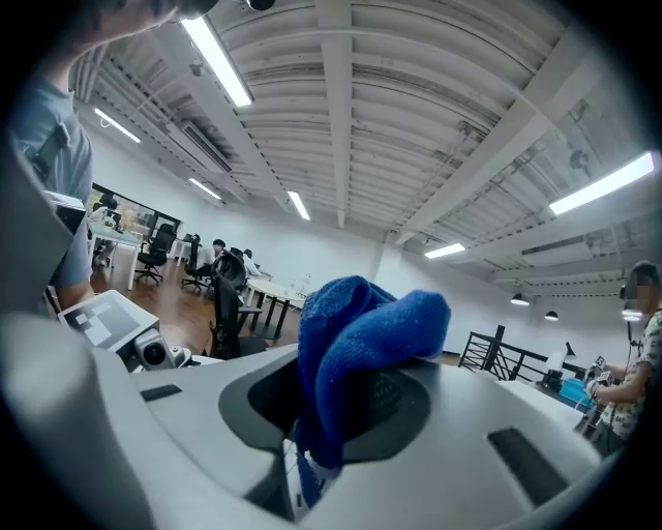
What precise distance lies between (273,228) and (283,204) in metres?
0.714

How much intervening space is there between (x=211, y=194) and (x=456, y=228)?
6.329 m

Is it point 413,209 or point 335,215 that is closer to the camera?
point 413,209

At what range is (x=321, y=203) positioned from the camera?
147.98 inches

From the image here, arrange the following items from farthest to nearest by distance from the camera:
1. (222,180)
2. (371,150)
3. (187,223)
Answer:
(187,223) > (222,180) > (371,150)

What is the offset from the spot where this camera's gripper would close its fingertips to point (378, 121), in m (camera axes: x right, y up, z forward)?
(0.524, 1.602, 1.205)

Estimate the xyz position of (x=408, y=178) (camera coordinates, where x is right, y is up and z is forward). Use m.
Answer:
(1.152, 1.266, 2.013)

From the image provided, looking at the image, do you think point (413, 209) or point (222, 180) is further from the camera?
point (222, 180)

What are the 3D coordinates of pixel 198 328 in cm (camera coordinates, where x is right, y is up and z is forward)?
(-174.7, -85.8, 160.0)

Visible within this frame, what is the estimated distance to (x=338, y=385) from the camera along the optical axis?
0.069m

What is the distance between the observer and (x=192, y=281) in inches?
105.60

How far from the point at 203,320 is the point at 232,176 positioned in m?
3.631

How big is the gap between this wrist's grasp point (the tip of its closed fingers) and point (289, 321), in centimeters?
320.7

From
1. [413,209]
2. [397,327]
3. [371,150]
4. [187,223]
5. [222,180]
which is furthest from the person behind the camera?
[187,223]

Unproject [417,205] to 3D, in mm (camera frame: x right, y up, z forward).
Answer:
(1577, 1058, 2526)

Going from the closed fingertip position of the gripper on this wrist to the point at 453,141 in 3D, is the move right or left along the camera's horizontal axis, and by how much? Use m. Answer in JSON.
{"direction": "right", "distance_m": 1.320}

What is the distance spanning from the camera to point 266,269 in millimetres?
4020

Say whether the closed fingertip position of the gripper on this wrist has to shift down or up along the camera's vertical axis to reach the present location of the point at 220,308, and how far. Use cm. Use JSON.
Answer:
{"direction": "down", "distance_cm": 22.4}

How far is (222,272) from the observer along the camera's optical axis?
79.7cm

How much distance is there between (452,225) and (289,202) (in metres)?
3.817

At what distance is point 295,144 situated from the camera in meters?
2.028

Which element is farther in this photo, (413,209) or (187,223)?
(187,223)

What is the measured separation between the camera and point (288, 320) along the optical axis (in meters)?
3.003

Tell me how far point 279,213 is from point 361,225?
2.246m

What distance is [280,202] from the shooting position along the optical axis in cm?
375.0

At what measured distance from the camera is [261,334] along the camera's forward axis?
2015 mm

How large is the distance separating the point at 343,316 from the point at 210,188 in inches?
218.13
